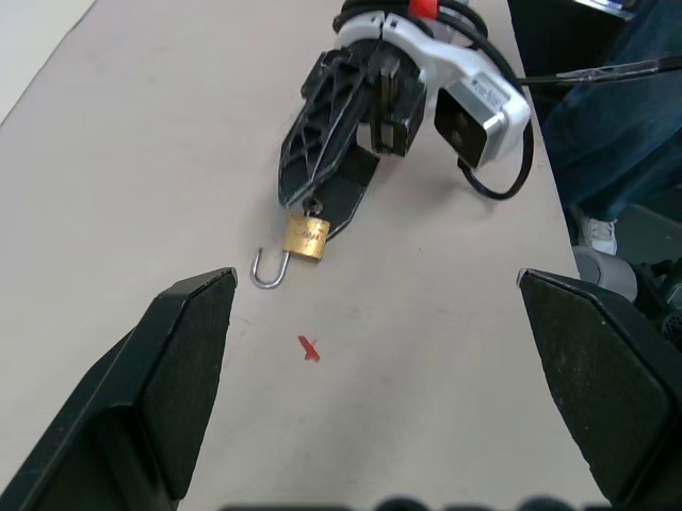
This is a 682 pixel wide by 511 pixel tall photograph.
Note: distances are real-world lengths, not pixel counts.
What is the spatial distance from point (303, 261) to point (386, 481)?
0.408 ft

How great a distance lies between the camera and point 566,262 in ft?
0.895

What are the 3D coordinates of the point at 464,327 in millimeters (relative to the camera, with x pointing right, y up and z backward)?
(70, -40, -238)

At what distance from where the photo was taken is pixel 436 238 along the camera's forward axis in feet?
0.889

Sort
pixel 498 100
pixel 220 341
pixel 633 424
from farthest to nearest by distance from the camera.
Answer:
pixel 498 100 > pixel 220 341 > pixel 633 424

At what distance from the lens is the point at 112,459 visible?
2.25 inches

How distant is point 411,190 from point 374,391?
5.53 inches

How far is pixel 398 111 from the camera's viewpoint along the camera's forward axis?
0.706 feet

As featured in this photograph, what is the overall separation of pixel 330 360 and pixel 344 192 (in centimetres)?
10.5

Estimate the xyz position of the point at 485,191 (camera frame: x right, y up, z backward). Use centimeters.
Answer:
(9.9, 4.5, -28.8)

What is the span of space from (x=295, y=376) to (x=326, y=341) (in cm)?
2.5

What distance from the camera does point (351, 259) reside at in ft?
0.837

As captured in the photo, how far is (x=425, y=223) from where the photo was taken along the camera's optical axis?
27.6 cm

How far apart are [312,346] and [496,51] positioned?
182mm

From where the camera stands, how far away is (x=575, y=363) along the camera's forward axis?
80 millimetres

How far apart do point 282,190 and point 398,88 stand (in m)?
0.079

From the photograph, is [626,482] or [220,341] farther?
[220,341]

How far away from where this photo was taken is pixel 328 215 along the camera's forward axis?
25.3 cm

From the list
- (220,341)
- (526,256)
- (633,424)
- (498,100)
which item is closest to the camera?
(633,424)

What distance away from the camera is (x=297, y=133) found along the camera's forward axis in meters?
0.212

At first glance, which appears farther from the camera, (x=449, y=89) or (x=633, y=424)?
(x=449, y=89)

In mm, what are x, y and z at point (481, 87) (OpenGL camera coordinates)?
(71, 86, -212)

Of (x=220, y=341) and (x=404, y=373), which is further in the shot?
(x=404, y=373)
